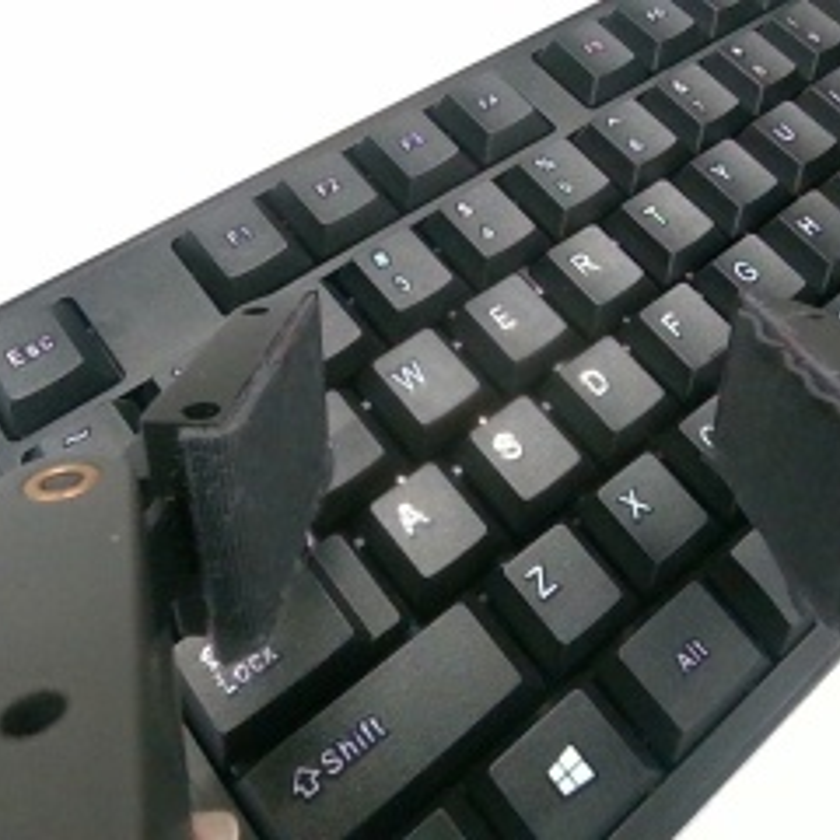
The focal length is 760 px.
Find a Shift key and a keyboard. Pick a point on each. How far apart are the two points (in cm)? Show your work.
Shift key: at (372, 754), depth ≈ 9.9 cm
Keyboard: at (547, 649), depth ≈ 10.8 cm
Offset across the image ≈ 2.6 cm
Depth offset = 10.8 - 9.9 = 0.9 cm
Distance = sqrt(offset across the image^2 + depth offset^2) = sqrt(2.6^2 + 0.9^2) = 2.8 cm
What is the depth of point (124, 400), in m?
0.118
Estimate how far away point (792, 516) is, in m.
0.081
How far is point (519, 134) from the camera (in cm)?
14.9
